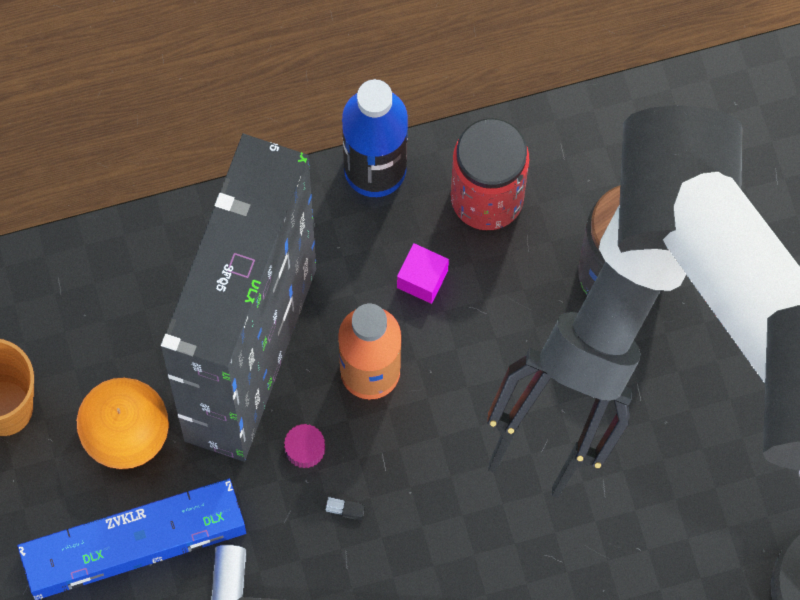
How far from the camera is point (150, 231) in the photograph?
110.65 inches

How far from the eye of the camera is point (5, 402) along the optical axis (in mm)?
2758

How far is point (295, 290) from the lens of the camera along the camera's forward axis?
2704 mm

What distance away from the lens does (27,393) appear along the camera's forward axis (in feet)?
8.750

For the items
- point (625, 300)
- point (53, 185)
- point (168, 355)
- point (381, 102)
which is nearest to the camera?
point (625, 300)

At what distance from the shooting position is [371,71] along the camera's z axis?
11.710ft

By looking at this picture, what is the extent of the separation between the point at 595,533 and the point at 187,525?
362mm

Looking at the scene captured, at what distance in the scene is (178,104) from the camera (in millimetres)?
3556

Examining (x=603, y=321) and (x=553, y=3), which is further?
(x=553, y=3)

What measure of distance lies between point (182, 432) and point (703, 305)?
48.7cm

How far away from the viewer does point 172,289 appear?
2794 mm

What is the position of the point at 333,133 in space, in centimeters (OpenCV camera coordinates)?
(-7.7, -19.2, 354.7)

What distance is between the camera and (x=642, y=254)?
7.421ft

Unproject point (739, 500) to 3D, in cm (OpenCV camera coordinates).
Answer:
(30.2, 17.9, 274.0)

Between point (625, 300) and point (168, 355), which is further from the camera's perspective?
point (168, 355)

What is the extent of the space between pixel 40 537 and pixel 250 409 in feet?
0.751

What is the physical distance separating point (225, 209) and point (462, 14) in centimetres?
115.0
